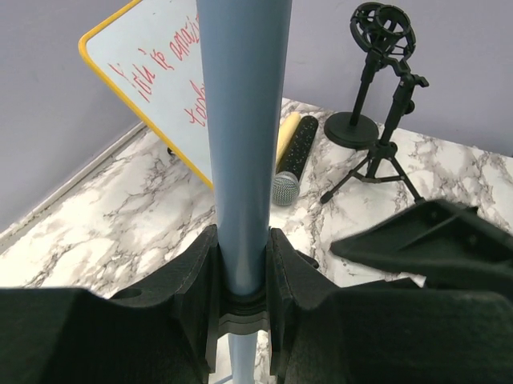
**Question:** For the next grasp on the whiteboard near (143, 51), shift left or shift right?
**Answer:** left

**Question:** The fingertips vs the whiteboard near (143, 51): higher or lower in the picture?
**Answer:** lower

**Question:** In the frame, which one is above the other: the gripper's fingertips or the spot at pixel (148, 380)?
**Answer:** the gripper's fingertips

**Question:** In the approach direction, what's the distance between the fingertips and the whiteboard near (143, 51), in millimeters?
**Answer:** 335 mm

